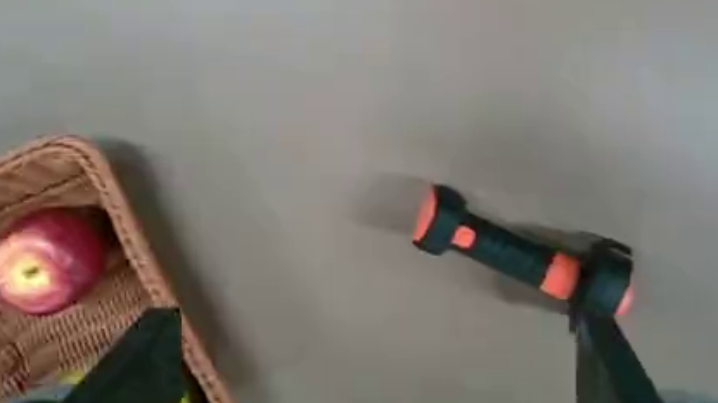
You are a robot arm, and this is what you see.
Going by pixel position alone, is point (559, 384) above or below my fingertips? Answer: Below.
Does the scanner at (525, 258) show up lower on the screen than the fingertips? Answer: No.
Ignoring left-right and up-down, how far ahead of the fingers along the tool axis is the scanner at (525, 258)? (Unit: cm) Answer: About 34.0 cm.
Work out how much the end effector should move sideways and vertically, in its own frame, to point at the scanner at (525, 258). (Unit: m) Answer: 0.082 m to the right / 0.110 m down.
